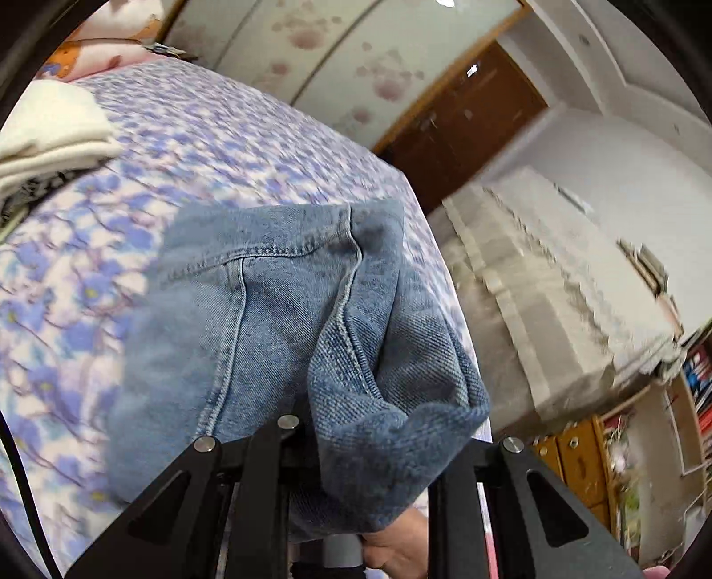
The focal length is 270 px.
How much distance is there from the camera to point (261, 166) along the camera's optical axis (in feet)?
1.82

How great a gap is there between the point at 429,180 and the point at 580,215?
5.703 feet

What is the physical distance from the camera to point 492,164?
7.661ft

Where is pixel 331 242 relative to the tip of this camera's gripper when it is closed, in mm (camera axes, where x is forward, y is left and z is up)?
(31, 13, 71)

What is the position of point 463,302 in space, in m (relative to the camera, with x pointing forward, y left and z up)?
(1.224, -0.512, 0.001)

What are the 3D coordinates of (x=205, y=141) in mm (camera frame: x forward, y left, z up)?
(473, 337, 362)

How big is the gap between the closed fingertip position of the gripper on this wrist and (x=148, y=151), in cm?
55.6

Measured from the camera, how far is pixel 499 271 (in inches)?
45.22

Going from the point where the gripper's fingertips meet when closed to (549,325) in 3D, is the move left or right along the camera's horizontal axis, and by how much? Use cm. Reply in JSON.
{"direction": "right", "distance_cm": 76.5}

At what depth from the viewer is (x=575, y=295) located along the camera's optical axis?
33.93 inches

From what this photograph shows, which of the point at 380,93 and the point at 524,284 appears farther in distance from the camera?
the point at 380,93

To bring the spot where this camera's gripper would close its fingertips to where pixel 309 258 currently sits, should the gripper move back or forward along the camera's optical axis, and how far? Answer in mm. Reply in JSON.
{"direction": "forward", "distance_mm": 26}

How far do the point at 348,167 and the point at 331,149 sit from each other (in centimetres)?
12.5

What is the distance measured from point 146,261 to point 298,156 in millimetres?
608

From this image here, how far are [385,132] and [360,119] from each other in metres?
0.21

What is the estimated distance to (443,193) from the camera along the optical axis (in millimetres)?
2634

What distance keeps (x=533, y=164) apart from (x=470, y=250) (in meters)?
1.57

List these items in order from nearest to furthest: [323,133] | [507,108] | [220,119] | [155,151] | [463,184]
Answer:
[155,151]
[220,119]
[323,133]
[507,108]
[463,184]

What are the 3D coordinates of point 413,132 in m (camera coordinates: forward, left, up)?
(2.184, -0.552, 1.592)

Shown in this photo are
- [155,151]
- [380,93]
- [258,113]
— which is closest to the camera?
[155,151]

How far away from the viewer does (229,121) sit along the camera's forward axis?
0.62 m

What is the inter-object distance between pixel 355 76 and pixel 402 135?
3.075 feet

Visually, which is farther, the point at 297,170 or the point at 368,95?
the point at 368,95

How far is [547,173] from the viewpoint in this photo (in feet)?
5.75

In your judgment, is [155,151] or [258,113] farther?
[258,113]

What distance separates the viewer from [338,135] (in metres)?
1.15

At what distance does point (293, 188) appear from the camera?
0.58 metres
